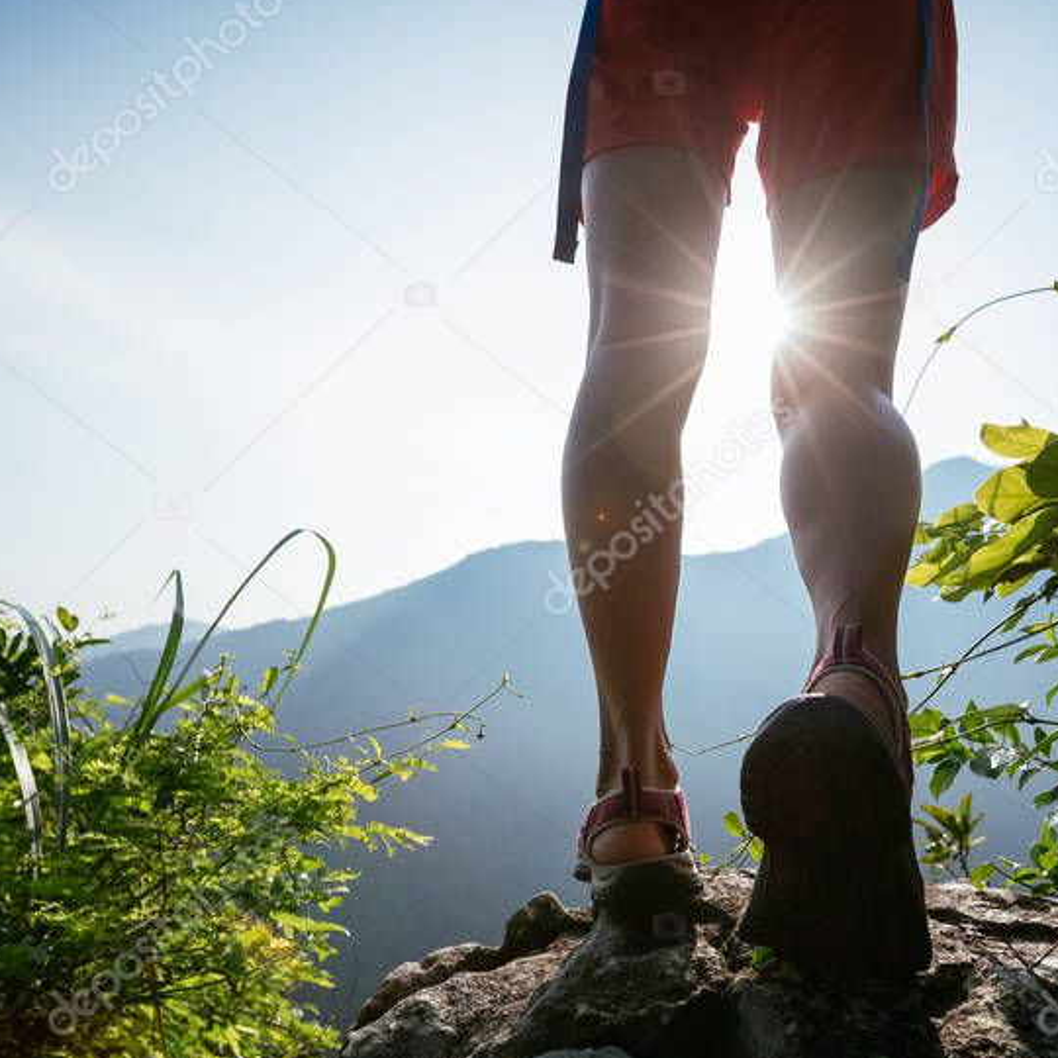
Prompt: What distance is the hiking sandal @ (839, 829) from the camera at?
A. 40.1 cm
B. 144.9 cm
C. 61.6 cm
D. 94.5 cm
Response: C

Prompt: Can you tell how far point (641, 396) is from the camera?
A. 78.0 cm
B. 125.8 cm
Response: A

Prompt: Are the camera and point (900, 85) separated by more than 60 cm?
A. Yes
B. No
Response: A

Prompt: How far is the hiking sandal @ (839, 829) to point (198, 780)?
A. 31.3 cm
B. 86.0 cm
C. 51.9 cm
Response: C

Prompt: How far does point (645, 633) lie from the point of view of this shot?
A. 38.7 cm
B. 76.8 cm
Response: B

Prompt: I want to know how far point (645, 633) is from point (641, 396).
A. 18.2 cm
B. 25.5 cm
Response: A

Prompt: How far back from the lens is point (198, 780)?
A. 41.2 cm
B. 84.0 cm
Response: B

